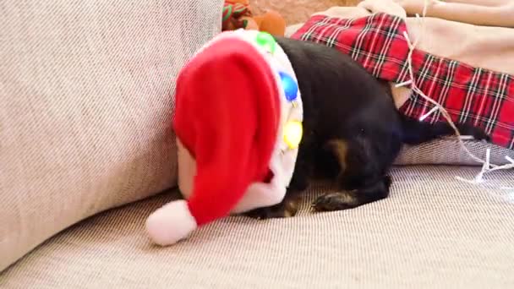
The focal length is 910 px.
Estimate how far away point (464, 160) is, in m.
1.416
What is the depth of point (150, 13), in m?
1.260
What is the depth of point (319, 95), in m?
1.376
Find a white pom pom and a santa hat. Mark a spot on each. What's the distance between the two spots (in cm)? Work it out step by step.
White pom pom: at (171, 223), depth ≈ 115.8 cm
Santa hat: at (231, 133), depth ≈ 114.2 cm
Gap in the image plane ≈ 13.8 cm
Depth gap = 115.8 - 114.2 = 1.6 cm
Total distance = √(gap in the image plane² + depth gap²) = √(13.8² + 1.6²) = 13.9 cm
